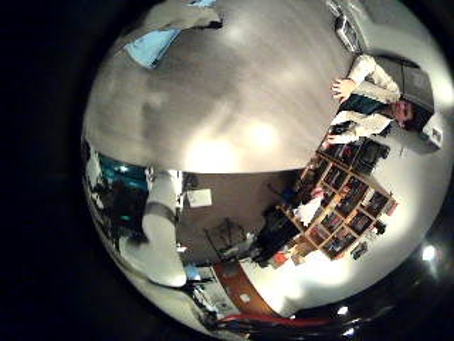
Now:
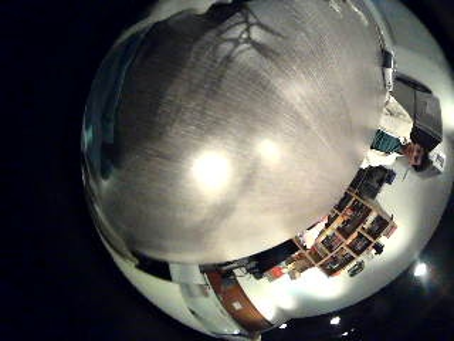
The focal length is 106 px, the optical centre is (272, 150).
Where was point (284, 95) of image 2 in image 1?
[219, 41]
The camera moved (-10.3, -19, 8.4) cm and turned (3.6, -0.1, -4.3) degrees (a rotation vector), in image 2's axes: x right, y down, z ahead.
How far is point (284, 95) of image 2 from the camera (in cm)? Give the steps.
Same point in image 1: (219, 41)
Lens distortion: too large to triangulate
Estimated depth ~ 7.4 cm
